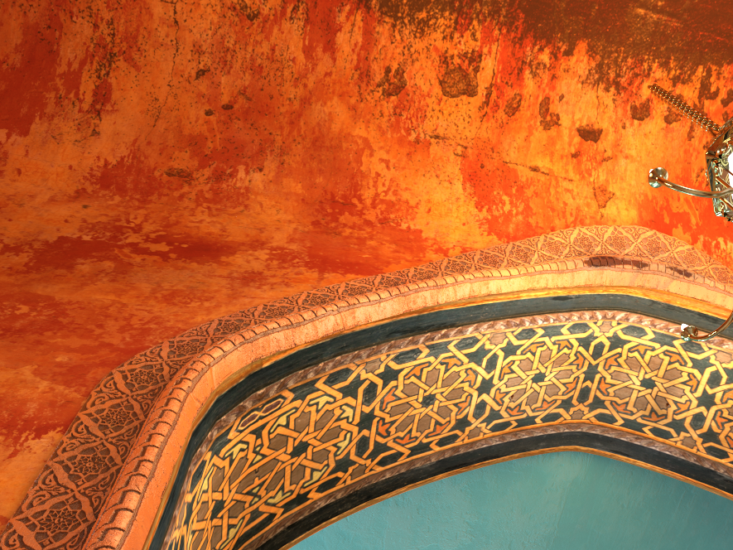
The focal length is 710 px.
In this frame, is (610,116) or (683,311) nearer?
(683,311)

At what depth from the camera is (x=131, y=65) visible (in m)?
3.92

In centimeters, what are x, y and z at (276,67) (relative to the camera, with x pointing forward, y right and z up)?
(394, -45, 106)

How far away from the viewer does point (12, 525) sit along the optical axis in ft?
6.02

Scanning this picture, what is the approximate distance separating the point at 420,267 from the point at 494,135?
3.42ft

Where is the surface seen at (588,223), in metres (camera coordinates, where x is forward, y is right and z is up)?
(3.76, 1.20, 0.29)

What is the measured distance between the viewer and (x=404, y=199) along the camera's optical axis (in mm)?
3733

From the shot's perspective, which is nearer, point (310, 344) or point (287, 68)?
point (310, 344)

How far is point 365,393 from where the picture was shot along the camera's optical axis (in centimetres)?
316

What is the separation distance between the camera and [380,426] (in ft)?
10.9

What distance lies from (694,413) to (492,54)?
2326mm

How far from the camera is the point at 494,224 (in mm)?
3702

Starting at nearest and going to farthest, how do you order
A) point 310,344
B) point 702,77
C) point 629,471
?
1. point 310,344
2. point 702,77
3. point 629,471

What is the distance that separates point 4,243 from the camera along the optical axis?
3154 mm

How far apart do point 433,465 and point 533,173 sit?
1.68 metres

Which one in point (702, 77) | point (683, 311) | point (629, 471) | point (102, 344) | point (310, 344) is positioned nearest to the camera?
point (102, 344)

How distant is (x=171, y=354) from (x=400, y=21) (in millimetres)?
2244

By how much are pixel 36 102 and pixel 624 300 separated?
9.92 ft

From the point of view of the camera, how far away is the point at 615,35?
151 inches

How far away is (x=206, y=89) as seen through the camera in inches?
154

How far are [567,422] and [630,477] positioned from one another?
74 centimetres

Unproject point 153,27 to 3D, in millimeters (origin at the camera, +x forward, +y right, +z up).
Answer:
(3927, -1027, 1204)

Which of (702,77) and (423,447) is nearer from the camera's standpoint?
(423,447)
